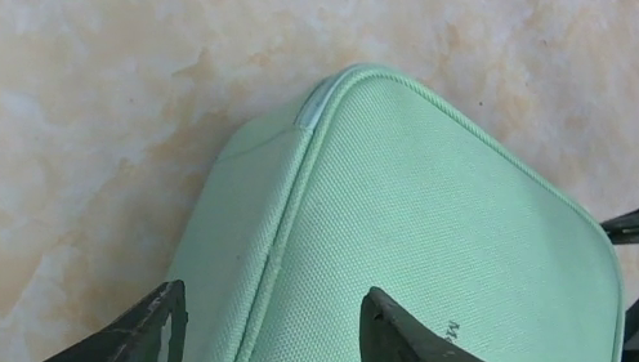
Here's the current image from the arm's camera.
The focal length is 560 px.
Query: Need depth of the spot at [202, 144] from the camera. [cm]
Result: 29.8 centimetres, roughly.
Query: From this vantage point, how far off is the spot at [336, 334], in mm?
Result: Roughly 207 millimetres from the viewpoint.
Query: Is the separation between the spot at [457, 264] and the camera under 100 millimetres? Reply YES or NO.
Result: NO
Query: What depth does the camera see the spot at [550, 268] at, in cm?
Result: I'd estimate 28.6 centimetres.
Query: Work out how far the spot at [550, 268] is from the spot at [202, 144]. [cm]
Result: About 18.9 centimetres.
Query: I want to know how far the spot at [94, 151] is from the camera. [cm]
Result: It's roughly 26.3 centimetres from the lens.
